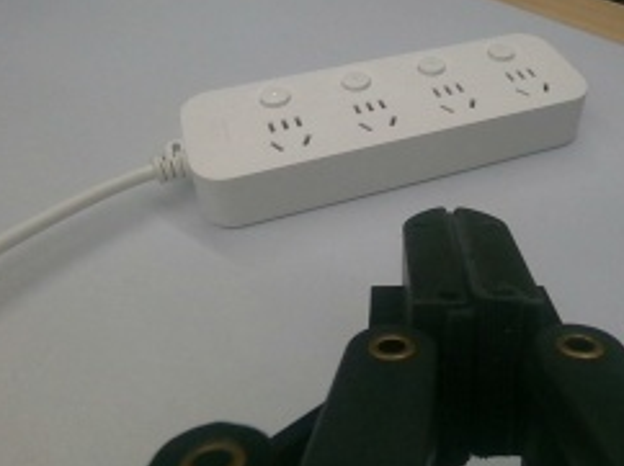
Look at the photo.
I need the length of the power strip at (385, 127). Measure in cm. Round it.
20 cm or so.
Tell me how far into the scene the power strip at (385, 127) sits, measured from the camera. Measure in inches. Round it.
Around 11 in.
